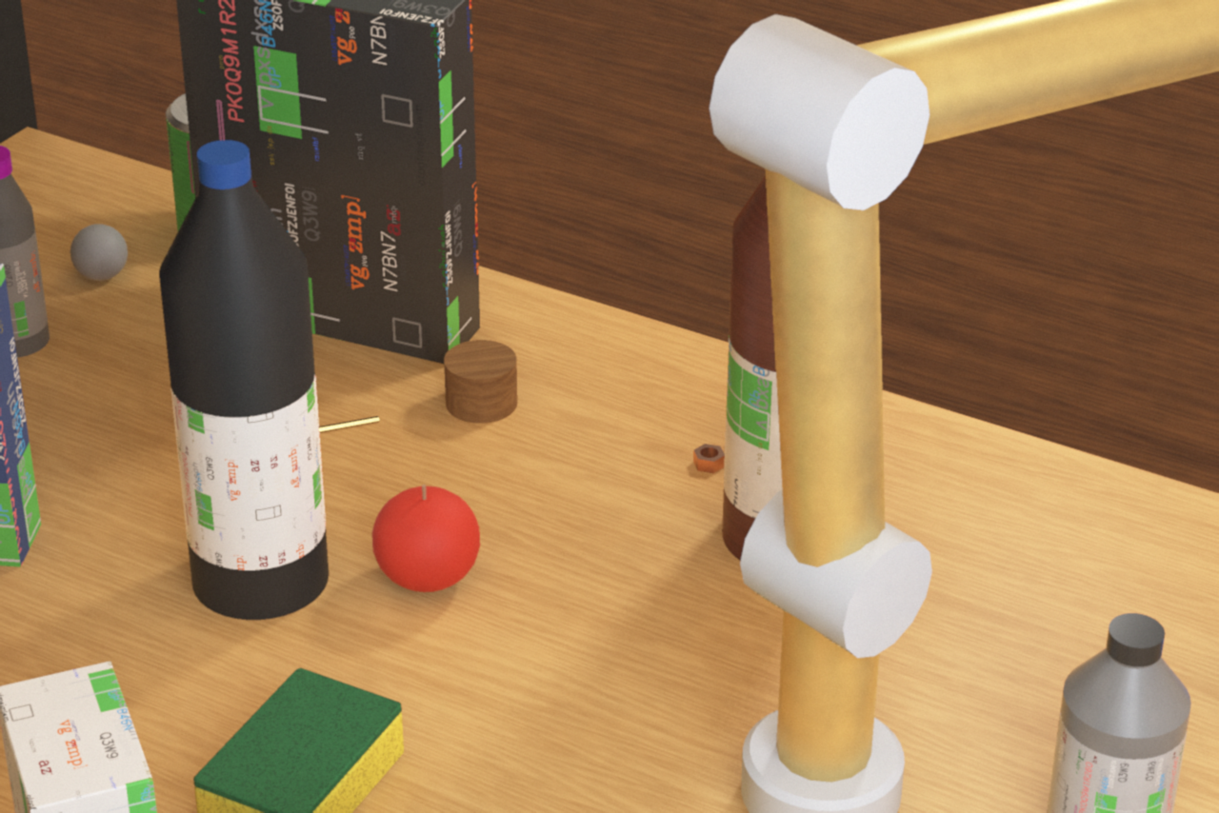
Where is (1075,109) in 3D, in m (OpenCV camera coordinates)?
(0.737, -0.469, 4.162)

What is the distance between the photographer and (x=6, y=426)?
1.655 meters

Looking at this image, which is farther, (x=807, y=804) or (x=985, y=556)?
(x=985, y=556)

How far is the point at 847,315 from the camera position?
4.256 feet

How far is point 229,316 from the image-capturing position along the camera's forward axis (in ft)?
5.033

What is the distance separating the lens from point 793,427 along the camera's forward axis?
4.430ft

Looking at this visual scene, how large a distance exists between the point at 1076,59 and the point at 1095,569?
0.492 metres

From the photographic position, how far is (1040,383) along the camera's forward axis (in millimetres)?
3514

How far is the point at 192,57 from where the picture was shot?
1845 millimetres

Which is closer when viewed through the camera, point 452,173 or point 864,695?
point 864,695

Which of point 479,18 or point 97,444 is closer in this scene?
point 97,444

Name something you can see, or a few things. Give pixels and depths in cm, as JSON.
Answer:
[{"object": "nut", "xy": [709, 458], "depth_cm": 179.2}]

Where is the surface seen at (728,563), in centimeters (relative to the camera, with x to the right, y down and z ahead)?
(7.7, 10.2, 171.2)

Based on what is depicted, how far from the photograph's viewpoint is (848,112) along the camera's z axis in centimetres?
120.4

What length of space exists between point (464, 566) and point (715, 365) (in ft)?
1.065

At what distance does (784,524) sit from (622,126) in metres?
2.737

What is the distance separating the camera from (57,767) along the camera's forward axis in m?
1.300

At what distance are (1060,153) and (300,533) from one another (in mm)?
2602
